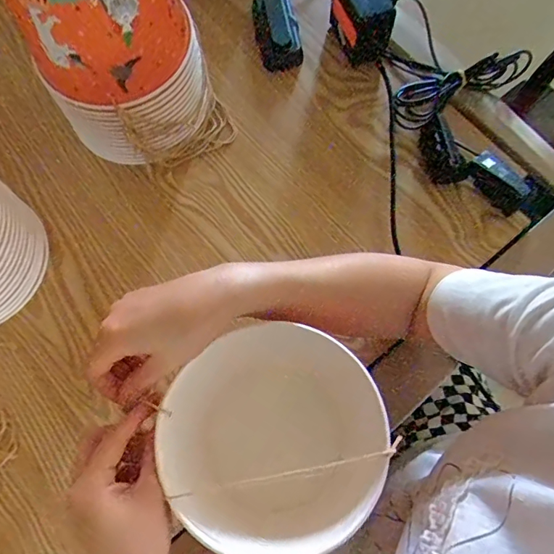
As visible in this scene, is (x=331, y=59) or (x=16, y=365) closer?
(x=16, y=365)

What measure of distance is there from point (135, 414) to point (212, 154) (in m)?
0.322

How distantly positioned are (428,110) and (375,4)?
0.138 metres

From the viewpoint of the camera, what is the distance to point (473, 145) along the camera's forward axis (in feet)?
1.742

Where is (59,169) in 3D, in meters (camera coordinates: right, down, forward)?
(-0.253, -0.126, 0.545)

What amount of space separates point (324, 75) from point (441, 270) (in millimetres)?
304

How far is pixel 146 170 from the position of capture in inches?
21.31

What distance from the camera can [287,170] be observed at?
54.5 cm

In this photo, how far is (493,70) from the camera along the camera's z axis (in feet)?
1.857

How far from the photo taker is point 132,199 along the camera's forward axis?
1.749 feet

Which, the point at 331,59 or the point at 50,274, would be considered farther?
the point at 331,59

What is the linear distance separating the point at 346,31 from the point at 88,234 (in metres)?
0.394

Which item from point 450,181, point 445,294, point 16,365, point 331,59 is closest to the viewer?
point 445,294

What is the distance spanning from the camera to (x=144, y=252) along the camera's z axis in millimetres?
517

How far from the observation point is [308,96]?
0.579 m

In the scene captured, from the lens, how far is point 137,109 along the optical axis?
17.81 inches

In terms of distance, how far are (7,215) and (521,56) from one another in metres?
0.601

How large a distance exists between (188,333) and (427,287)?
0.749ft

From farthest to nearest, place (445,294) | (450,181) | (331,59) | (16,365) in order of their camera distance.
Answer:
(331,59) → (450,181) → (16,365) → (445,294)

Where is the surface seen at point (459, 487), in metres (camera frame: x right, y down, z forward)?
(0.130, 0.150, 0.333)

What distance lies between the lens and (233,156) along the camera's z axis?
552 mm

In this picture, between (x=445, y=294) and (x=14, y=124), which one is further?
(x=14, y=124)

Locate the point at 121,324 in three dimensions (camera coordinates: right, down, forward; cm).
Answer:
(-10.6, 3.2, 31.8)
